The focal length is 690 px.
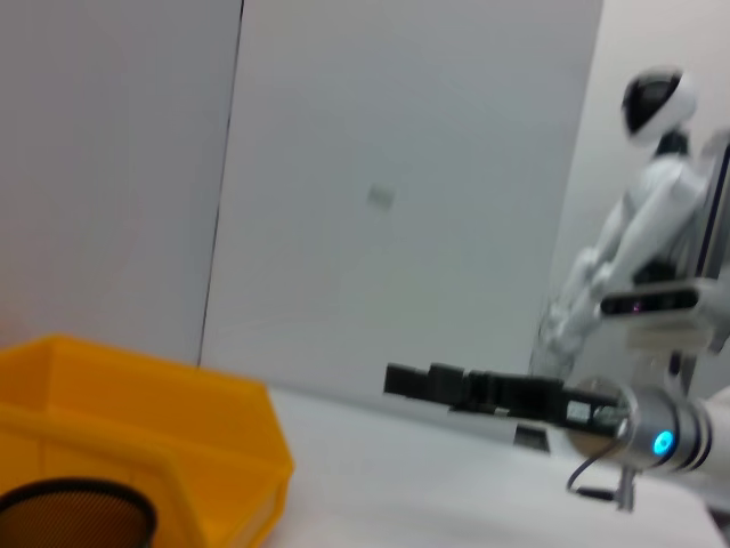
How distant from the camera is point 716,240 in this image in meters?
1.881

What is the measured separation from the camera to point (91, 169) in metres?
0.602

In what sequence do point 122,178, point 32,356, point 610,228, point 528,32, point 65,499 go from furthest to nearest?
1. point 610,228
2. point 528,32
3. point 122,178
4. point 32,356
5. point 65,499

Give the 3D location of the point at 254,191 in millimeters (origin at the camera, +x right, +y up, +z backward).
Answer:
(-125, 104, -843)

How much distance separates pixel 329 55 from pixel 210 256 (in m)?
0.281

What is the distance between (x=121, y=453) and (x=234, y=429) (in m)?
0.132

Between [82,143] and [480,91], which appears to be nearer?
[82,143]

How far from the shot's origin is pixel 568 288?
7.196 ft

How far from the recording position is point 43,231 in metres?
0.556

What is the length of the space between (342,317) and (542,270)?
24.0 centimetres

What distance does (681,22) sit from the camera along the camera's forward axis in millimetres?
2481

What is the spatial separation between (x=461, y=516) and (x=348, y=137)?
434 millimetres

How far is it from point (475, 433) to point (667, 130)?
1452 millimetres

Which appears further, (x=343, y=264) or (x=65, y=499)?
(x=343, y=264)

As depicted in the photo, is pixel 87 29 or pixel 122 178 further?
pixel 122 178

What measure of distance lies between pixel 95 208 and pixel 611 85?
91.77 inches

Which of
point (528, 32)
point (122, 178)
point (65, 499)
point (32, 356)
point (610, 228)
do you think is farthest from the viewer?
point (610, 228)

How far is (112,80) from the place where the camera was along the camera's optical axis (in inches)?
23.90

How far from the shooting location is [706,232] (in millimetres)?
1905

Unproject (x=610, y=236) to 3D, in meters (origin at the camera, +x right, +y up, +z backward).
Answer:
(0.766, 0.121, -2.116)

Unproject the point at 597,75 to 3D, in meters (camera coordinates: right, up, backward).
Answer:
(0.870, 0.731, -2.548)

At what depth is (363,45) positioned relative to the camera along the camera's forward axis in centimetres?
79.4

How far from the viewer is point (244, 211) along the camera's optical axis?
84.9cm
